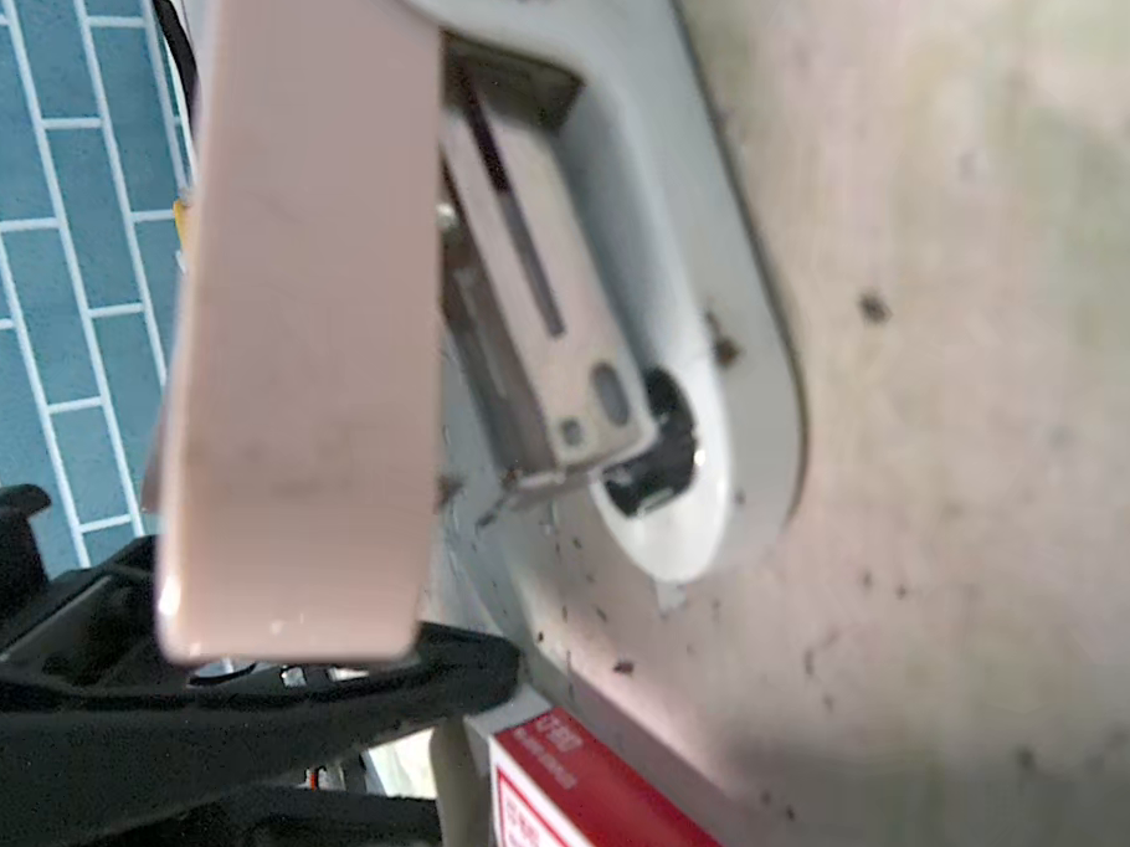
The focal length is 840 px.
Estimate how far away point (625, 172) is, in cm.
6.7
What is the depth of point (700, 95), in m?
0.070
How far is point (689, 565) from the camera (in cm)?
7.3
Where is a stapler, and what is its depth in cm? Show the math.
Location: (457, 143)
Edge pixels: (194, 204), (738, 200)
Apparent size = √((738 - 194)² + (204 - 200)²) = 544 px
True size ≈ 3.9 cm
Distance = focal length × true size / apparent size = 840 × 3.9 / 544 = 6.0 cm
